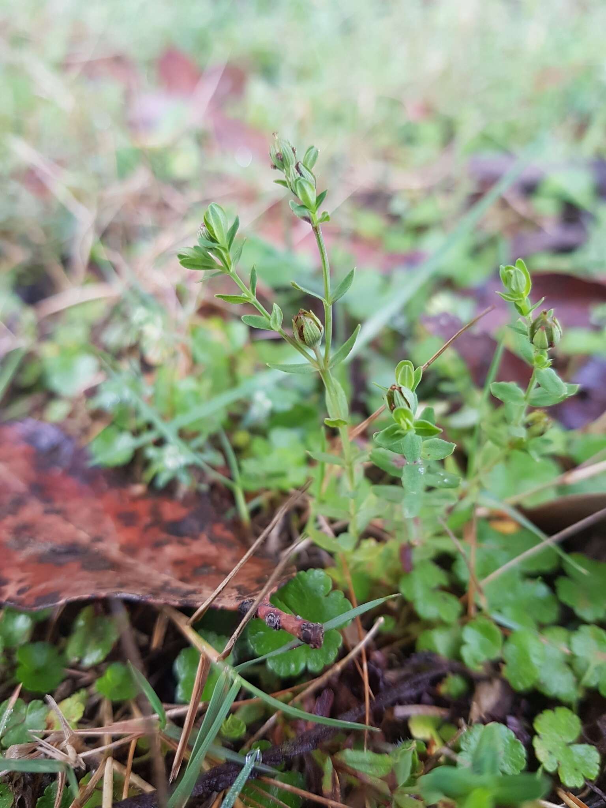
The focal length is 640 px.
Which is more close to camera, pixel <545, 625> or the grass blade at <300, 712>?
grass blade at <300, 712>

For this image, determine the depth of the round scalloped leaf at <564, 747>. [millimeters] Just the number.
125

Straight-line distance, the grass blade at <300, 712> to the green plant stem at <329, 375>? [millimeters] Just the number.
62

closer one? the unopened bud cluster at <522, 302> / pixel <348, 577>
unopened bud cluster at <522, 302>

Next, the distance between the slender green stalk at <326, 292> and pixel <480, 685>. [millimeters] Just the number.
90

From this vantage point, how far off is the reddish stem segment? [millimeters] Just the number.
120

